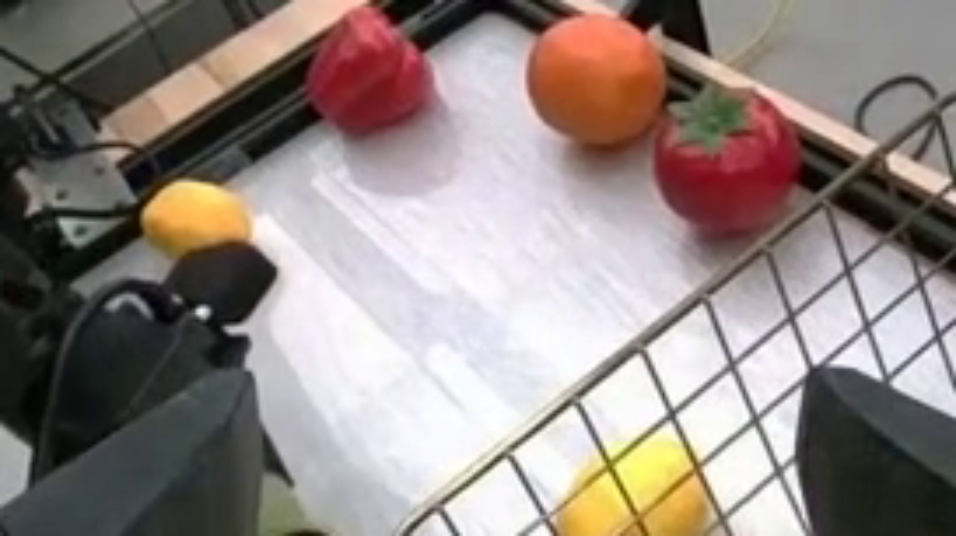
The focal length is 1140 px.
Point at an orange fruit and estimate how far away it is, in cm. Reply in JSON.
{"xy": [593, 64], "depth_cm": 63.0}
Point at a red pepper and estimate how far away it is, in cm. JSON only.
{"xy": [365, 71], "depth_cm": 74.5}
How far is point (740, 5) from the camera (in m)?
2.354
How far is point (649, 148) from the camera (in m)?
0.658
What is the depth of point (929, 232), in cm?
52.6
